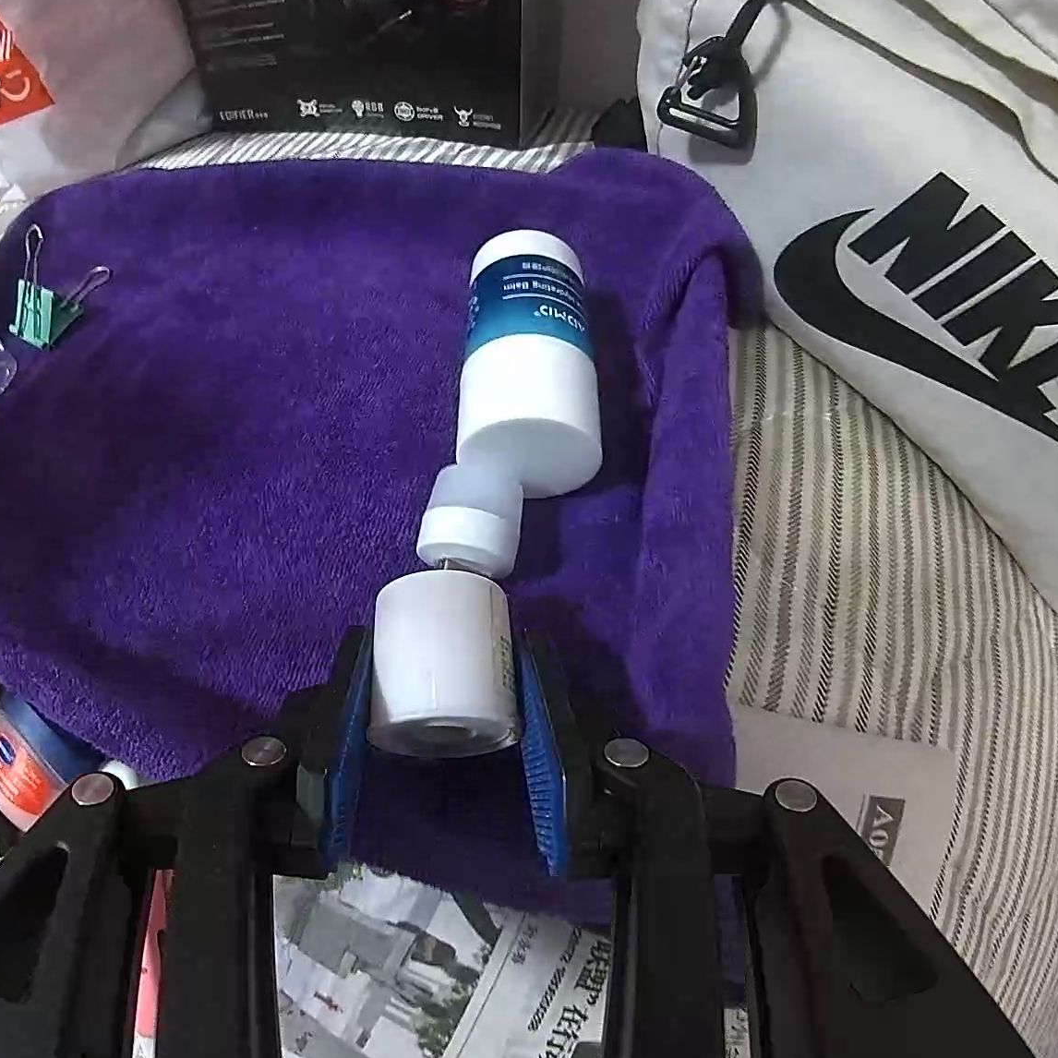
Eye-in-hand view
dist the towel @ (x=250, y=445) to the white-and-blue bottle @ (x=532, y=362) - 3.5 in.
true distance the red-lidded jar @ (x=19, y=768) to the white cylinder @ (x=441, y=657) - 4.6 in.
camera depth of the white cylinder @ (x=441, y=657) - 3.9 in.
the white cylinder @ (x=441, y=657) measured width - 1.0 in.
